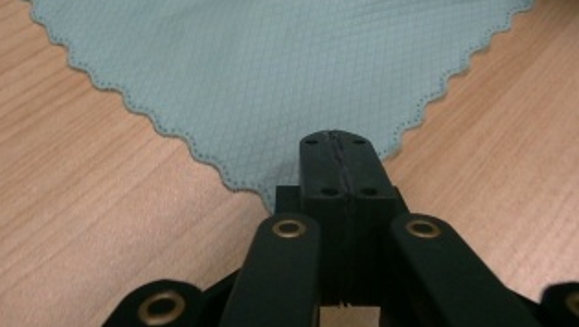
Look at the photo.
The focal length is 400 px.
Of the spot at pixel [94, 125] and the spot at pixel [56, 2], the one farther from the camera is the spot at pixel [56, 2].
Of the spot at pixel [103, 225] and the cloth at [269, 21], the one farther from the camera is the cloth at [269, 21].
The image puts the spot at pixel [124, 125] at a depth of 121 mm.
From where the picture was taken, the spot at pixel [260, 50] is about 131 mm away.
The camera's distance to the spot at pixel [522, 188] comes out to 112 mm.
